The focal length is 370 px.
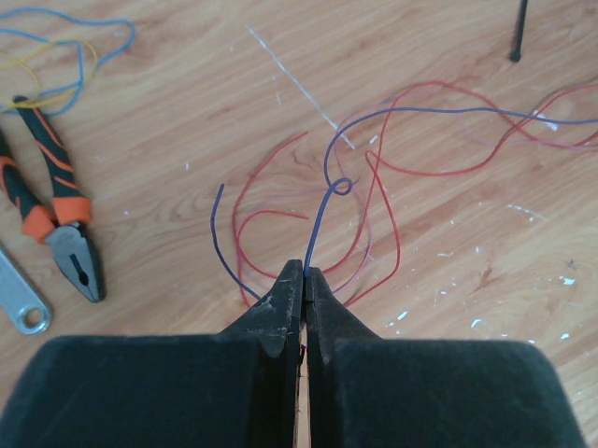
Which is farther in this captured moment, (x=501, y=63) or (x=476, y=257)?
(x=501, y=63)

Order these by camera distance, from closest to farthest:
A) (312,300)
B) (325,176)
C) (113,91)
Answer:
(312,300) → (325,176) → (113,91)

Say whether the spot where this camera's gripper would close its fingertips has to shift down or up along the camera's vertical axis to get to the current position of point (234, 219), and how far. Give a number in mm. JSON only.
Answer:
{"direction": "up", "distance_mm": 25}

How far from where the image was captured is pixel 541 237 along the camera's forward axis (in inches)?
11.78

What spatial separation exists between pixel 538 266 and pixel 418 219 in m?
0.103

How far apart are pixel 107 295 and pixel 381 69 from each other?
31.2 cm

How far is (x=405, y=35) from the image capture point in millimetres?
350

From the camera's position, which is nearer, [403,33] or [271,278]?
[271,278]

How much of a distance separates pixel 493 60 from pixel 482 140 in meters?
0.087

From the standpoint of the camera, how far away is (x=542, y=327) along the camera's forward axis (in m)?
0.282

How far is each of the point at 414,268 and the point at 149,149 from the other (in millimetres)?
251

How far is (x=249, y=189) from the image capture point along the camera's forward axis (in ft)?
1.027

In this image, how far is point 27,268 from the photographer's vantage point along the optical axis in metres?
0.298

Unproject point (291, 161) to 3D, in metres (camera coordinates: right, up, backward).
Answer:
(-0.012, 0.057, -0.319)

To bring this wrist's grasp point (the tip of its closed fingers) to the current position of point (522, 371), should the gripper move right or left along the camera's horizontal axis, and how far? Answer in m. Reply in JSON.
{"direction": "right", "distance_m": 0.020}

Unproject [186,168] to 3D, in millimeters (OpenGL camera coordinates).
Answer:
(-103, 51, -319)

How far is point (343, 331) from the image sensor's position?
0.081 metres

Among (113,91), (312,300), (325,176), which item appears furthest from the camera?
(113,91)

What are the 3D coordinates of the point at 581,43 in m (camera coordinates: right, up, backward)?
(0.265, 0.176, -0.345)

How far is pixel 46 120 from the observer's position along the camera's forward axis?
12.34 inches

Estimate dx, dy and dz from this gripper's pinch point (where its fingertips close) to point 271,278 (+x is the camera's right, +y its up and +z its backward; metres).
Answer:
(-0.026, -0.023, -0.145)

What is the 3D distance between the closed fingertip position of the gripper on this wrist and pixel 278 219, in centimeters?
16.0

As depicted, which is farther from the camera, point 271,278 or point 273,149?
point 273,149

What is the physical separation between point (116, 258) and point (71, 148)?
0.371 ft

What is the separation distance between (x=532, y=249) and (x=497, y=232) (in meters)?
0.030

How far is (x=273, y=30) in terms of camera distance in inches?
13.92

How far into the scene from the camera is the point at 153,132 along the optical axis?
0.328m
